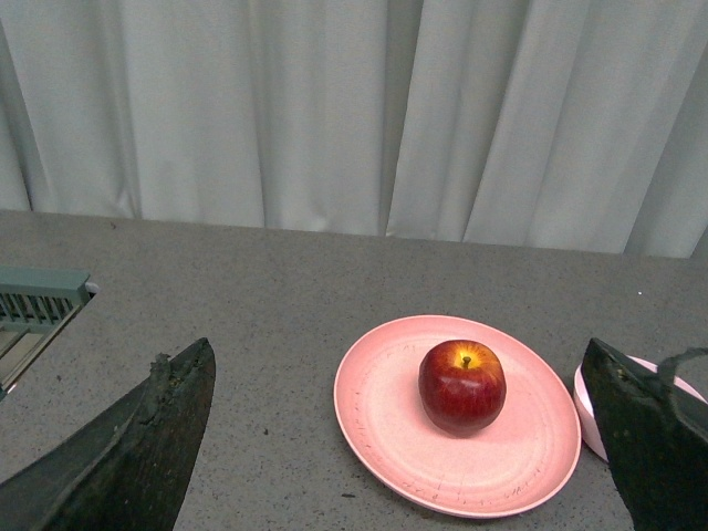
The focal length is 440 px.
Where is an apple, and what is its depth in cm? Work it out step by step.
Position in the image: (460, 386)
Opposite edges: (447, 340), (477, 431)
Size in the image = √((477 − 447)² + (431 − 340)²) = 96 px
Physical size ≈ 8.1 cm
Depth = focal length × physical size / size in the image = 440 × 8.1 / 96 = 37.1 cm
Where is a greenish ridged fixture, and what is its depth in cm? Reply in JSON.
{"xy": [40, 299], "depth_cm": 58.1}
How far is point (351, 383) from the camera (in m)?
0.436
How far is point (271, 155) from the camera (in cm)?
67.0
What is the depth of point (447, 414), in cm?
37.5
